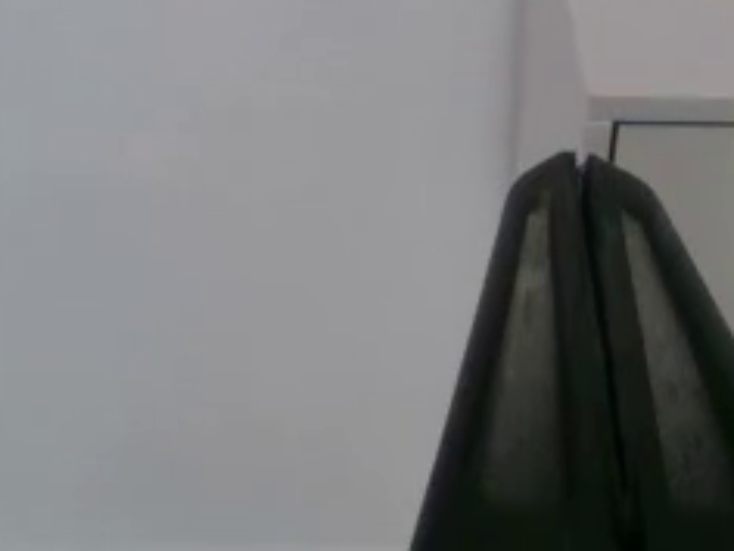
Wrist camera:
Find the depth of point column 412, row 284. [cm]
72.6 centimetres.
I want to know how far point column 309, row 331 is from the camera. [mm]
760 millimetres.
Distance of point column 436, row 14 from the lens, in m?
0.592 metres.
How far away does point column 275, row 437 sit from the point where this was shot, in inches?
33.0 inches.
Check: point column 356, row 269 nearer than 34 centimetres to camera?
No.
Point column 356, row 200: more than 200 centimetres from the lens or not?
No.
